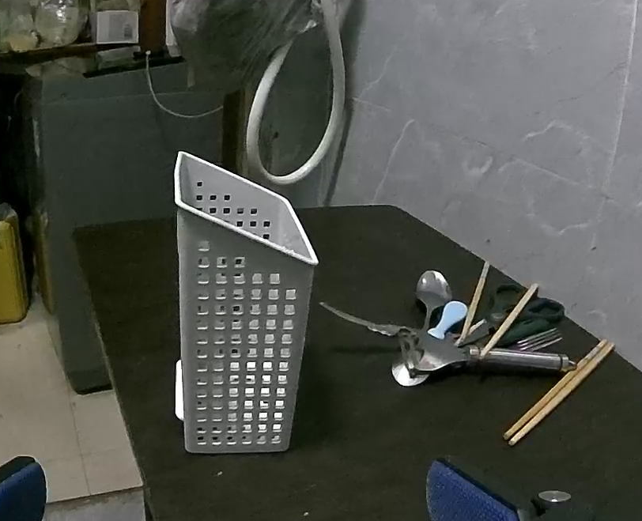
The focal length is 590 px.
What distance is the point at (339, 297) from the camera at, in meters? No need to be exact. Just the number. 0.6
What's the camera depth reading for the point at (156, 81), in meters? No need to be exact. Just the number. 1.2
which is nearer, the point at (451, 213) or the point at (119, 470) point at (451, 213)
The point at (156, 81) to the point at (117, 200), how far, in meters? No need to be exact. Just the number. 0.3
